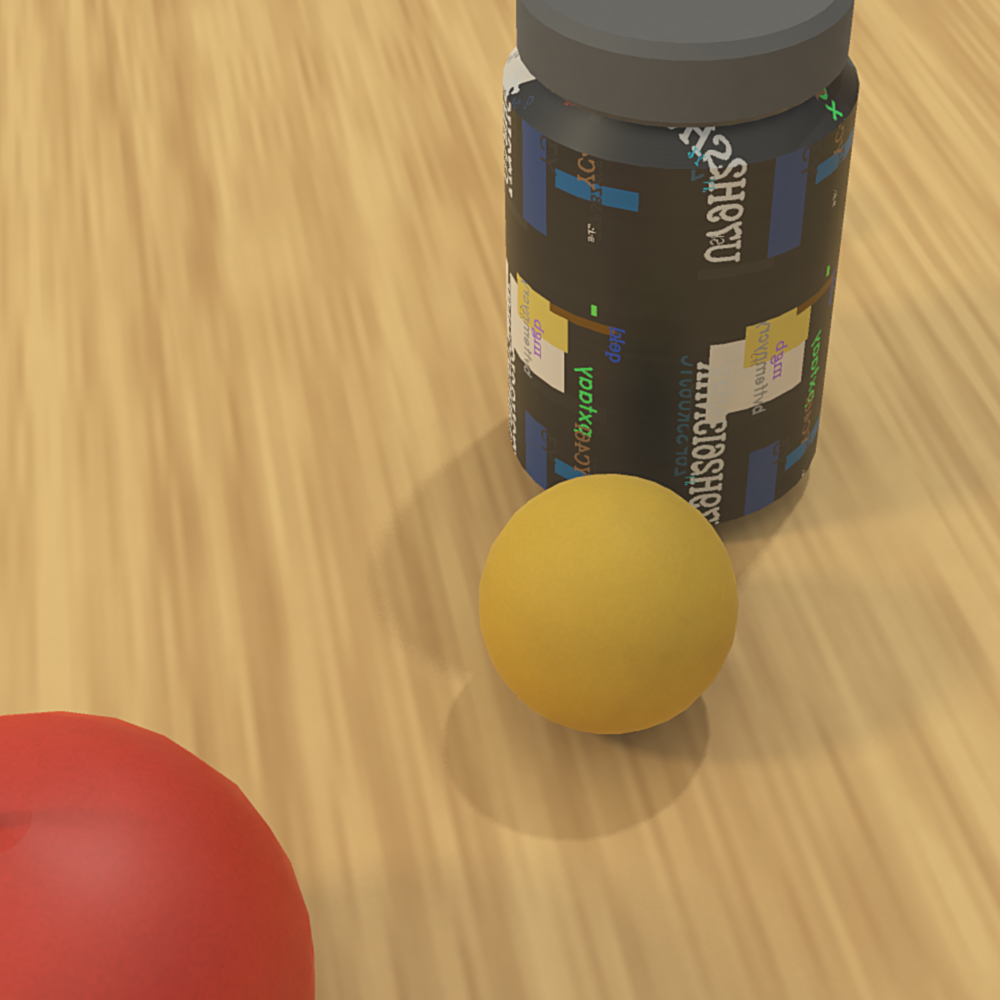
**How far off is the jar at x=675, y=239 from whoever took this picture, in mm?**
314 mm

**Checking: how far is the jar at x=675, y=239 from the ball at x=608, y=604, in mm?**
63 mm

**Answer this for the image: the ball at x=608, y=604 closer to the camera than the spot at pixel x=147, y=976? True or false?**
false

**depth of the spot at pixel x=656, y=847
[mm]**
307 mm

